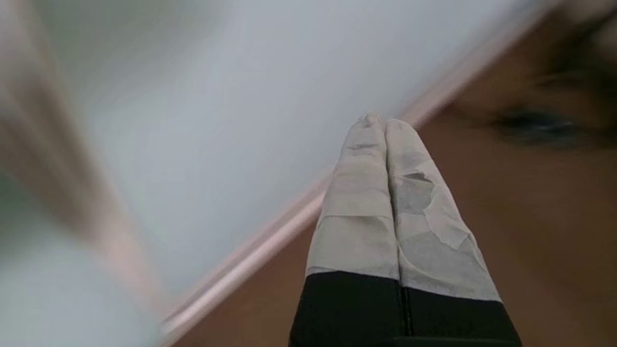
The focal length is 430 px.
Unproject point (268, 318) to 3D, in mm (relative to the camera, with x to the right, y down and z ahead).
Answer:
(-79, 288, 880)

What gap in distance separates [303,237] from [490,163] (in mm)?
617

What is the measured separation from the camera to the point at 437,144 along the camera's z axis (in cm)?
118.3

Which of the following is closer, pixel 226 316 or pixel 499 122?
pixel 226 316

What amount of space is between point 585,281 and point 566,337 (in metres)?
0.18

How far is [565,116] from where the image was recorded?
1.28 meters

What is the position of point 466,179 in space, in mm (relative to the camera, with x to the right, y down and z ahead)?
(436, 16, 1162)

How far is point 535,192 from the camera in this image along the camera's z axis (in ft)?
3.97

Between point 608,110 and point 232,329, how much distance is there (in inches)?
57.41

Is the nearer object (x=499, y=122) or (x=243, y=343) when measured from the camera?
(x=243, y=343)

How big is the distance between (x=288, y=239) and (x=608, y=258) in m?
0.94

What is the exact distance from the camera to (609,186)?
1304 mm

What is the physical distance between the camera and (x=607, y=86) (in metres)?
1.51

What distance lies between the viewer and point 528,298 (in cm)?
106.8

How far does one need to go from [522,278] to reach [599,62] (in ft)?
3.37

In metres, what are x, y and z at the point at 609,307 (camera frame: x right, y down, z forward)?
(0.817, 0.366, 1.119)

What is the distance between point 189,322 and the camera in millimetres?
822

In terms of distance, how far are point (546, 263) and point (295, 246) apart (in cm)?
69.7

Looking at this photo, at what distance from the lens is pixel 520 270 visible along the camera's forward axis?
1095mm

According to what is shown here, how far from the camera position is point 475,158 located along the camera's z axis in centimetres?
119.9
